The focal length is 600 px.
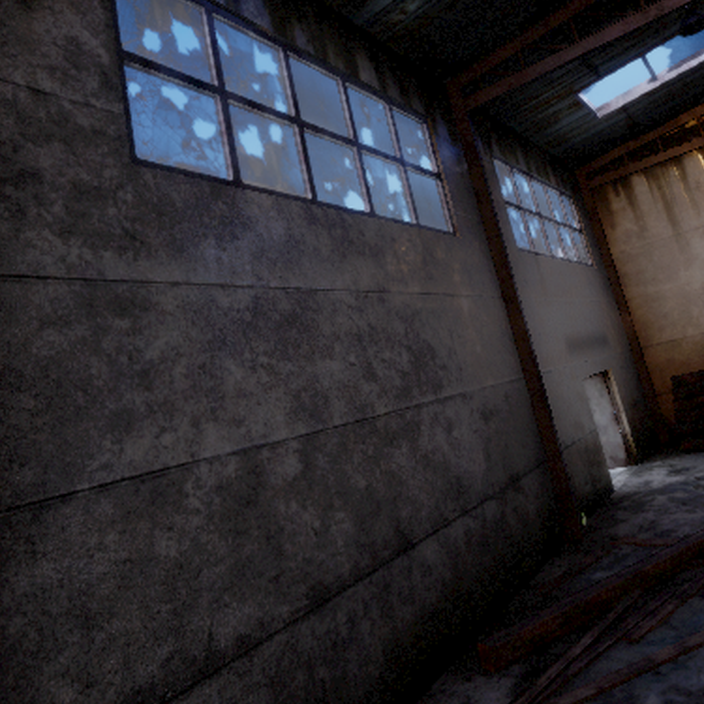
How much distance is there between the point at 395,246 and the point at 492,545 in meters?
3.84

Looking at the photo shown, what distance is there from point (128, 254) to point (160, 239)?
1.05 ft

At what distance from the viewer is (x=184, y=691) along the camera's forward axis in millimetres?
4265

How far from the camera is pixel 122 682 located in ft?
13.1

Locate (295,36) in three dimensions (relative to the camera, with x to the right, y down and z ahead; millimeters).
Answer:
(-676, -3792, 6786)

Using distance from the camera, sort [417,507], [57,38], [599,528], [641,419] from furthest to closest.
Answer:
[641,419] > [599,528] > [417,507] > [57,38]

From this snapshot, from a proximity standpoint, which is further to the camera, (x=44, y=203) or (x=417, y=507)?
(x=417, y=507)

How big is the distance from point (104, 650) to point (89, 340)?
1806mm

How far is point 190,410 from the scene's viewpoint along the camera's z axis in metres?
4.67

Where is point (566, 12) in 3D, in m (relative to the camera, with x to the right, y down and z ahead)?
(3.49, -5.54, 8.76)

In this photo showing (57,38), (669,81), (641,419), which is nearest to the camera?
(57,38)

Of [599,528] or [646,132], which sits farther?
[646,132]

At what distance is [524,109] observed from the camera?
12.0 metres

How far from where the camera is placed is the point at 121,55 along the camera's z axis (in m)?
4.86

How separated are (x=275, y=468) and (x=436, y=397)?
2.80 meters

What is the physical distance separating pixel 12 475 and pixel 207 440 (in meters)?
1.32

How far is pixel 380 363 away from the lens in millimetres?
6663

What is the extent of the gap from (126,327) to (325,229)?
8.70 feet

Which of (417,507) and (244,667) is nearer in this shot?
(244,667)

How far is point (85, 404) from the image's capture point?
4.08m

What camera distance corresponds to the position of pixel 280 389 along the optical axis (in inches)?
213

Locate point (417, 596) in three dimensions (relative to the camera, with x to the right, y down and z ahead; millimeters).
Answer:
(681, 2311, 6296)

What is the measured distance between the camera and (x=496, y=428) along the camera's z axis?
848cm
